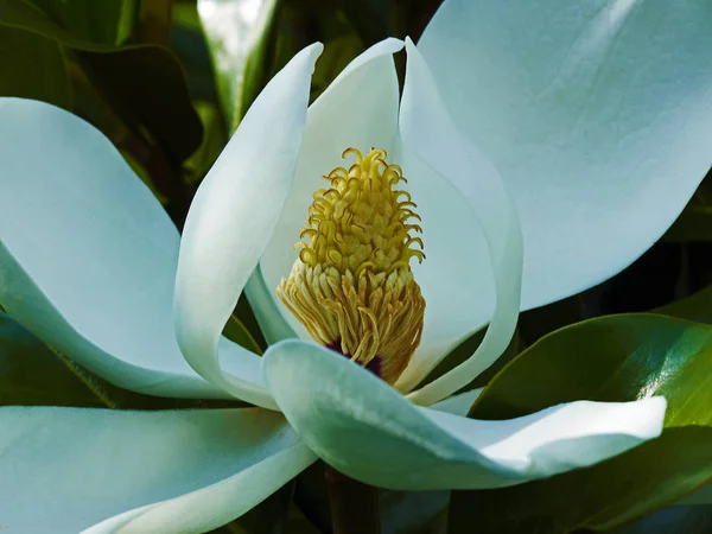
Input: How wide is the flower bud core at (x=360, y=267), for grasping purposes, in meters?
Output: Roughly 0.031 m.
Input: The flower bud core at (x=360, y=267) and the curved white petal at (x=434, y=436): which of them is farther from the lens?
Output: The flower bud core is further away.
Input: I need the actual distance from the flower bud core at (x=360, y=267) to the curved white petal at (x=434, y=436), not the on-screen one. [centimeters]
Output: 9.9 cm
